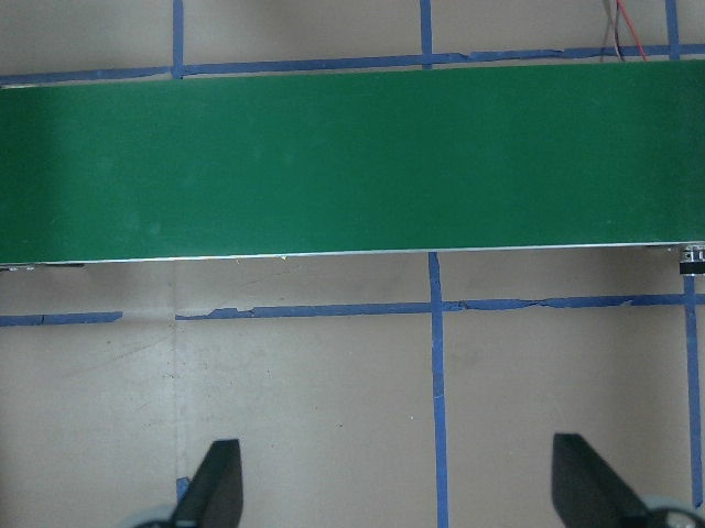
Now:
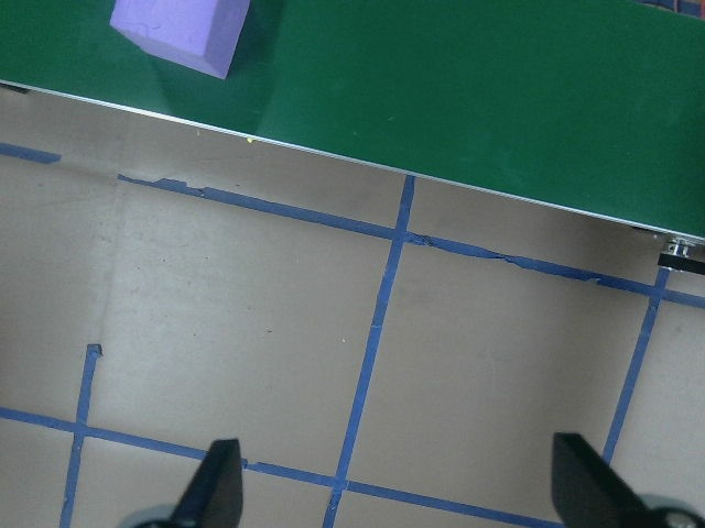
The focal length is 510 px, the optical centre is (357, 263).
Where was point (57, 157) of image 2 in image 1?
[120, 314]
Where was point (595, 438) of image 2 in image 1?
[678, 453]
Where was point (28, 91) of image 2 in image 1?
[84, 265]
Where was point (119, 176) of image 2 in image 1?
[177, 317]
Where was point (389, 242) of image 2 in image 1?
[429, 315]
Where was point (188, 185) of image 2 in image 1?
[239, 309]
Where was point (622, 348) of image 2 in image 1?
[675, 359]
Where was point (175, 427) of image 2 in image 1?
out of view
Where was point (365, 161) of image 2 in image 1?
[392, 251]
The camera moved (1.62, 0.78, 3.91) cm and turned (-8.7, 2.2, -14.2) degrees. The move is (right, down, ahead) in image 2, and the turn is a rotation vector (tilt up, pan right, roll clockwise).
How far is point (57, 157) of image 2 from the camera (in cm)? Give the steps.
Match in image 1: (120, 314)
Lens distortion: small
Without the rotation = (120, 314) rotated by (8.7, -2.2, 14.2) degrees = (99, 174)
Parallax in x = 99 - 57 = 42 px
Pixels from centre = 99 - 357 = -258 px
Depth = (focal length × move right - pixels from centre × move ahead) / parallax = (510 × 1.62 - (-258) × 3.91) / 42 = (826.2 - (-1008.78)) / 42 = 1834.98 / 42 = 43.7 cm
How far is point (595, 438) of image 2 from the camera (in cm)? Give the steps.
Match in image 1: (678, 453)
Lens distortion: small
Without the rotation = (678, 453) rotated by (8.7, -2.2, 14.2) degrees = (593, 431)
Parallax in y = 431 - 438 = -7 px, too small to triangulate
Depth ≈ 47.6 cm
